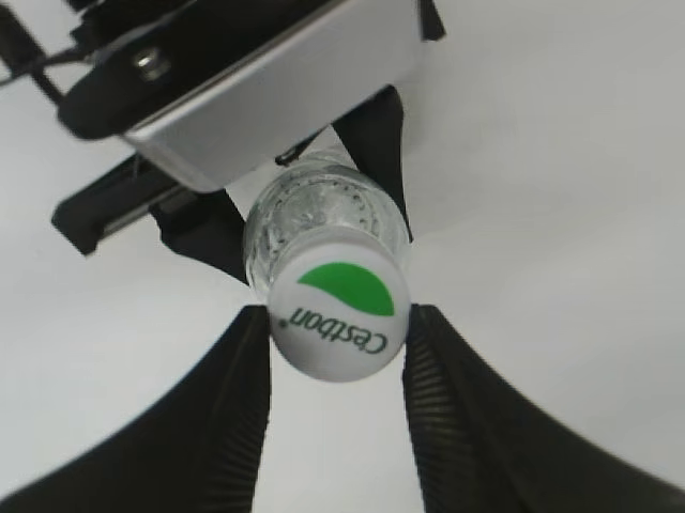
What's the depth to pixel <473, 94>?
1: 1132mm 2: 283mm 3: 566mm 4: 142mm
2: 283mm
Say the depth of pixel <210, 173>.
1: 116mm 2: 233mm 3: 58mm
1: 116mm
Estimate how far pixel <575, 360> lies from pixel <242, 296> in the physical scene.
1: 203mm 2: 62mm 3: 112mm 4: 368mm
1: 203mm
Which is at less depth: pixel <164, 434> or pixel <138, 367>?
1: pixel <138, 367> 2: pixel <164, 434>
2: pixel <164, 434>
